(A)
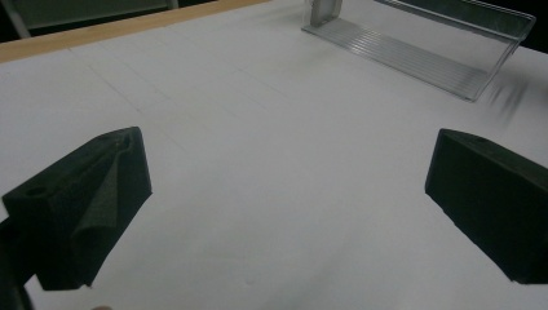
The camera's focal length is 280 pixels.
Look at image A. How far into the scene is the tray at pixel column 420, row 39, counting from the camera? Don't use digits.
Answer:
Forty centimetres
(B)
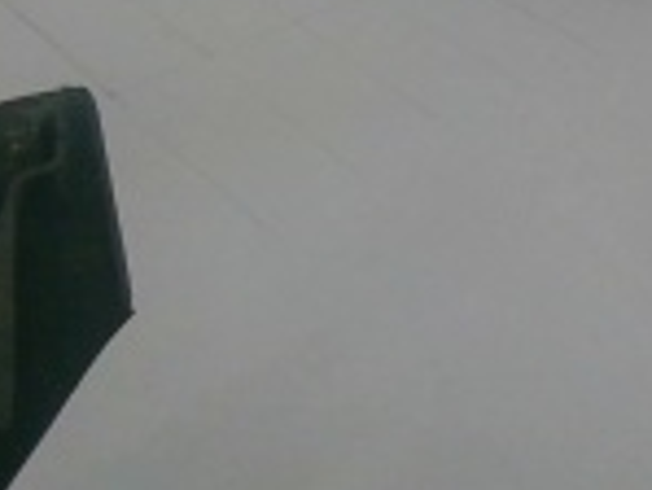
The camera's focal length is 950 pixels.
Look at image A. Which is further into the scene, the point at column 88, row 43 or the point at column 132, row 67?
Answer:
The point at column 88, row 43
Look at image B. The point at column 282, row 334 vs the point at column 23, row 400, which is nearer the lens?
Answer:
The point at column 23, row 400
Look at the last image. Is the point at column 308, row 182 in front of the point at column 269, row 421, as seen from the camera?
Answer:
No
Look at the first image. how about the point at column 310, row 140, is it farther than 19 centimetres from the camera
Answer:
Yes
